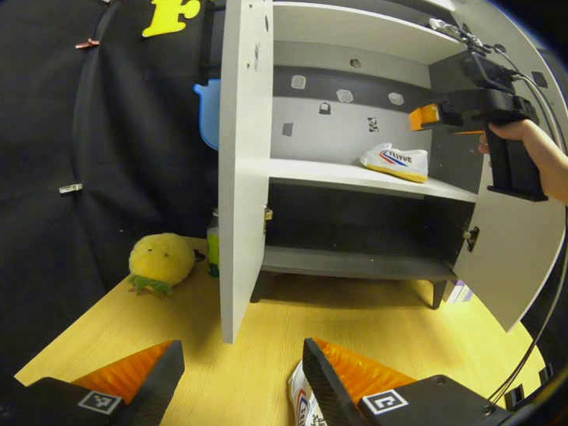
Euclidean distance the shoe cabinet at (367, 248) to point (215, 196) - 507 mm.
